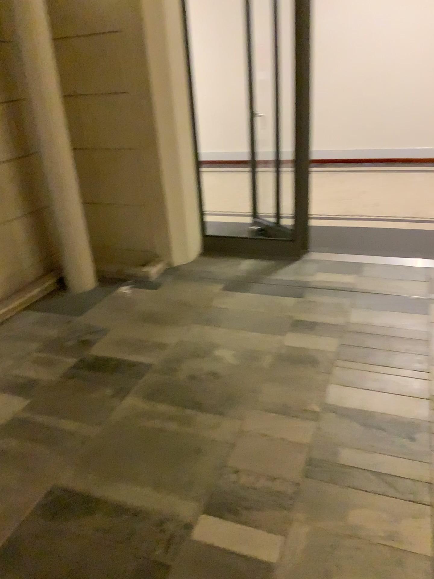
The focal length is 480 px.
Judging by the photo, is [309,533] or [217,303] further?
[217,303]

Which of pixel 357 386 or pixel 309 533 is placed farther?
pixel 357 386

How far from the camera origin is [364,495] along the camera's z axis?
171 cm

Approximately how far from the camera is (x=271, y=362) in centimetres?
253

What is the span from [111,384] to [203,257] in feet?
5.72

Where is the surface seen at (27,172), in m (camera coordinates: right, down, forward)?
(-1.43, -0.84, 3.65)

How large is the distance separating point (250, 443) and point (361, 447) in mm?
441

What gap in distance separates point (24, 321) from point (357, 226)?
9.82 feet

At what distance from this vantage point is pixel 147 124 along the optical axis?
137 inches

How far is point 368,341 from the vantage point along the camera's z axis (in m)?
2.64

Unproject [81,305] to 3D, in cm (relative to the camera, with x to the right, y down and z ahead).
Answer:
(-94, 15, 336)

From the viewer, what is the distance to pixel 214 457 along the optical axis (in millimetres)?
1932

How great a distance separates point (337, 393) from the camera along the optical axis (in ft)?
7.36

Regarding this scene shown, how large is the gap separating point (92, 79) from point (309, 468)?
9.93 feet

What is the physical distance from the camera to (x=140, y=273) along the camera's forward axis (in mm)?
3689

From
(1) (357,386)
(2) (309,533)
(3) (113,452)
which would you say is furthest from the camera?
(1) (357,386)

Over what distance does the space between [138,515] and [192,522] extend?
0.64 feet

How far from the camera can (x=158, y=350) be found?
2.70 m

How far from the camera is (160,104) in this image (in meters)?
3.42

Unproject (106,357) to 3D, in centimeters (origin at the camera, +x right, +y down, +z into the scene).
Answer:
(-61, 41, 268)

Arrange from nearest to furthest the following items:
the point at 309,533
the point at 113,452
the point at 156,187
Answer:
the point at 309,533 → the point at 113,452 → the point at 156,187

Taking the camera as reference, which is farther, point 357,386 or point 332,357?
point 332,357

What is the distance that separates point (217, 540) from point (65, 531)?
53 centimetres
